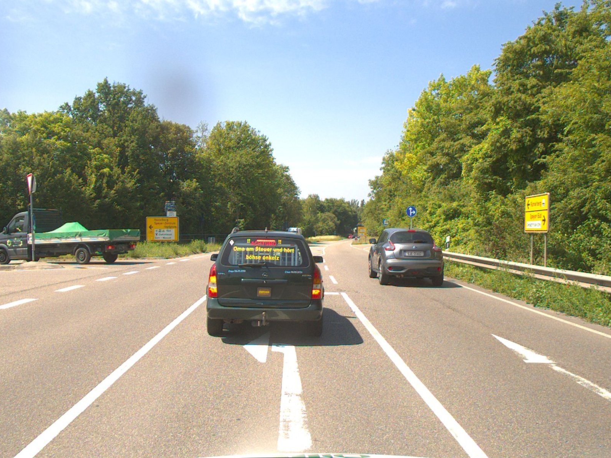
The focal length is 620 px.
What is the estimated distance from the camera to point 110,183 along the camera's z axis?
173 ft

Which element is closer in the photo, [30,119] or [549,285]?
[549,285]

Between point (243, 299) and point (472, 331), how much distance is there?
3730mm

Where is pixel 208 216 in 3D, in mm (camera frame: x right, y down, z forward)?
(-11224, -1339, 71253)

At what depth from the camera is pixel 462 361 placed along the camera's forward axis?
23.7 feet

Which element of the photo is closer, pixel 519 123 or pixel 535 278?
pixel 535 278

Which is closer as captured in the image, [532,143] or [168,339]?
[168,339]

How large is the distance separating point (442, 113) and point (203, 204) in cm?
3221

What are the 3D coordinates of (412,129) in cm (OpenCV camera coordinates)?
(841, -746, 4868)

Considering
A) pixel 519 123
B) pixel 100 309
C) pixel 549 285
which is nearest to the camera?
pixel 100 309

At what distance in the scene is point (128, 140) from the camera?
56.8 meters

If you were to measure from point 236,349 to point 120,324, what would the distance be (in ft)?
8.86

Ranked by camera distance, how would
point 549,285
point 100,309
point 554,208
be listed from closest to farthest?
point 100,309
point 549,285
point 554,208

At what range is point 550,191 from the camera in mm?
19421

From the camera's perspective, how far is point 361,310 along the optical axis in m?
11.8

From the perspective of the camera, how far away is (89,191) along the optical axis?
4906 cm

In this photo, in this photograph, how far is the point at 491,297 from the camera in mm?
14432

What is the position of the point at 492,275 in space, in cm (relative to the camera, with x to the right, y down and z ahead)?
(508, 120, 1691)

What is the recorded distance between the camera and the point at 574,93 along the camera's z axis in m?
16.5

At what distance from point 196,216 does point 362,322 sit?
56950 mm

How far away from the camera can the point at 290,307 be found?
8.04 m

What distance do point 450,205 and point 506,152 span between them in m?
6.70

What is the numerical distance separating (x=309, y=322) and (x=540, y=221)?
1092 centimetres
